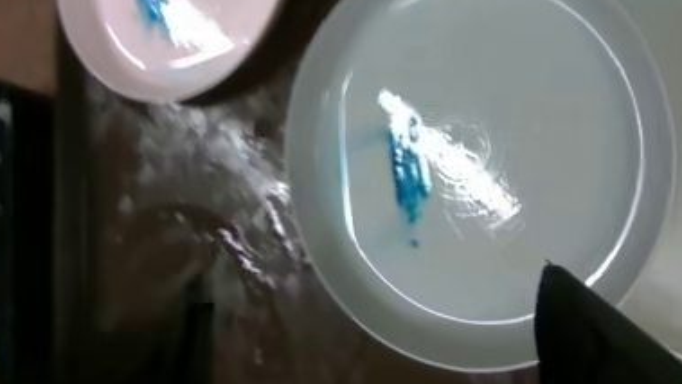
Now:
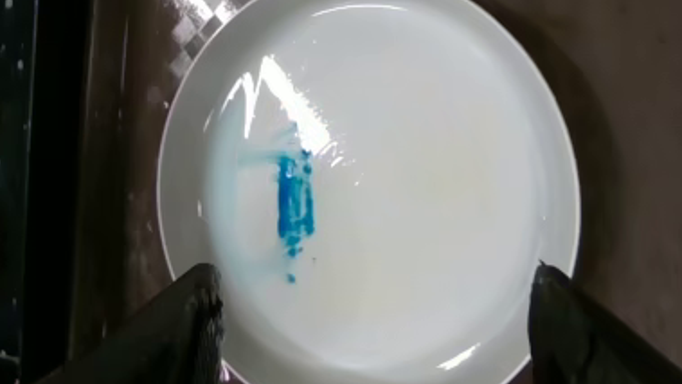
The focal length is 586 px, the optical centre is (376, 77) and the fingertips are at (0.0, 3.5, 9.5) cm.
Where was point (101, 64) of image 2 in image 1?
[68, 209]
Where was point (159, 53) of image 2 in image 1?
[109, 198]
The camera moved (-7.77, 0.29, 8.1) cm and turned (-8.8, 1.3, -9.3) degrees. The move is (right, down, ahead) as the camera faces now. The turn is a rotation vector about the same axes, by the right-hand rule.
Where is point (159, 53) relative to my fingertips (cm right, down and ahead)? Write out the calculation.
Same point in image 1: (109, 198)
Lens distortion: small
Corrected for the turn = (109, 198) rotated by (8.8, -1.3, 9.3) degrees = (88, 62)
Disparity in x = 88 - 159 = -71 px
Pixels from centre = 88 - 376 = -288 px
Depth = (focal length * move right - pixels from centre * move ahead) / disparity = (586 * (-7.77) - (-288) * 8.1) / (-71) = (-4553.22 - (-2332.8)) / (-71) = -2220.42 / (-71) = 31.3 cm
Right of the camera = (x - centre x) * depth / focal length = (159 - 376) * 31.3 / 586 = -11.6 cm
Down from the camera = (y - centre y) * depth / focal length = (53 - 77) * 31.3 / 586 = -1.3 cm
Offset = (right, down, depth) - fingertips = (-11.6, -1.3, 31.3) - (0.0, 3.5, 9.5) = (-11.6, -4.8, 21.8) cm
Is that point where the fingertips would close? no
